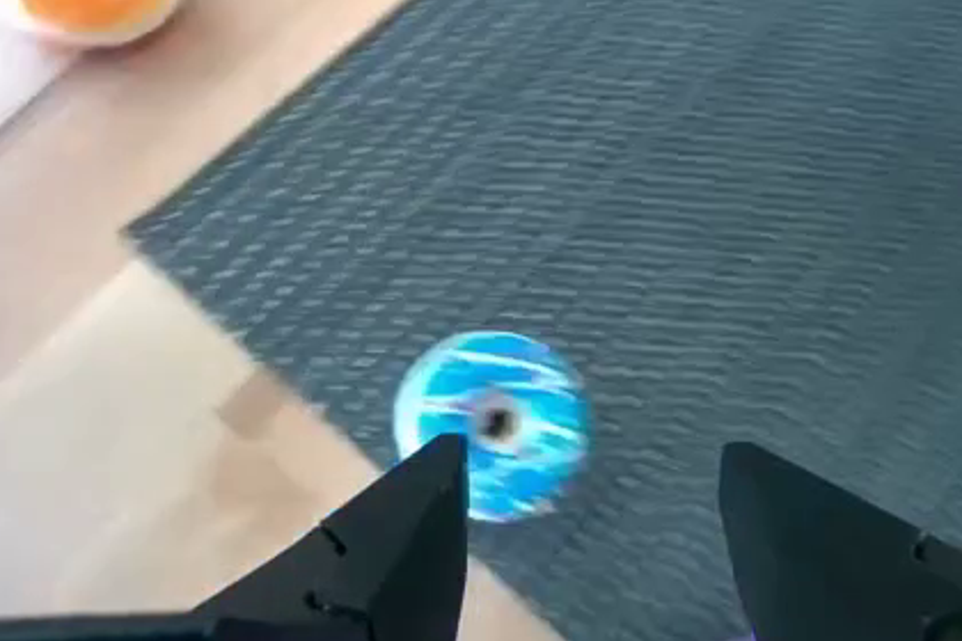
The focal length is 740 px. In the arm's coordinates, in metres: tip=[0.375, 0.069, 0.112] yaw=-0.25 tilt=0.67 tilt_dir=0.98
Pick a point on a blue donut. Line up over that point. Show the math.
Blue donut: pixel (491, 424)
Spot straight below the gripper: (490, 505)
Gap right in the image ≈ 0.000 m
Gap up in the image ≈ 0.021 m
Image right, in the arm's axes = (cos(yaw), sin(yaw)) = (cos(-0.25), sin(-0.25)) = (0.969, -0.247)
Image up, in the arm's axes = (-sin(yaw), cos(yaw)) = (0.247, 0.969)
Move = gap right * image right + gap up * image up = 0.000 * (0.969, -0.247) + 0.021 * (0.247, 0.969) = (0.005, 0.020) m
Target = tip + move = (0.375, 0.069) + (0.005, 0.020) = (0.380, 0.089) m
Distance to move = sqrt(0.005^2 + 0.020^2) = 0.021 m
Lined up before the move (within 0.02 m)? 0.021 >= 0.02, so no
